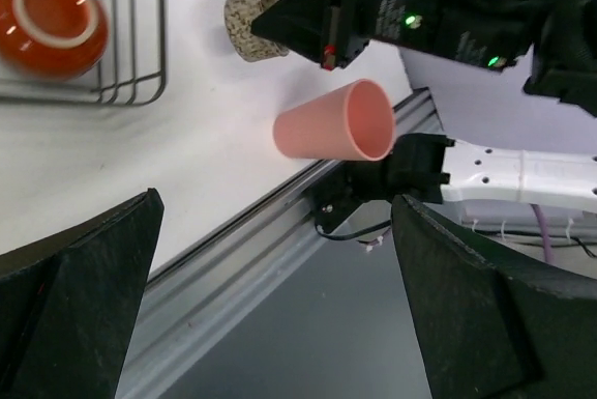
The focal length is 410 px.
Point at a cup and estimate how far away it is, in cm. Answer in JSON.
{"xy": [319, 134], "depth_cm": 44.0}
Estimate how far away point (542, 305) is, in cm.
6.0
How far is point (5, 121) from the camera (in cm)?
31.8
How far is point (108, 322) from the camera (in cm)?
10.7
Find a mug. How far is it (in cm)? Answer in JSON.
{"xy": [46, 23], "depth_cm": 26.9}
